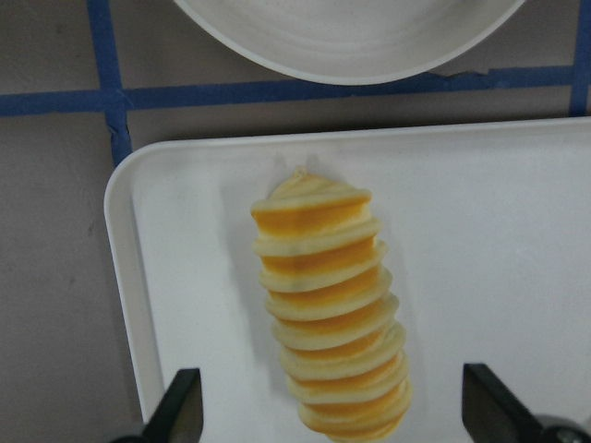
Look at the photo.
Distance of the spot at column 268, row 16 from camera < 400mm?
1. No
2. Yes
2
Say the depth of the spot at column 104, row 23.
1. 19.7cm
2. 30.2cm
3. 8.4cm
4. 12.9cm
1
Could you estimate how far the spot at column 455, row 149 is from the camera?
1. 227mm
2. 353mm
1
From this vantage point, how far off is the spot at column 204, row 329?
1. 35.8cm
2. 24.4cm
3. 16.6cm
2
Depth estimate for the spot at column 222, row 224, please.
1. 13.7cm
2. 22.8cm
2
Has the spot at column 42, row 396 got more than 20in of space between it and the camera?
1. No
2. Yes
1
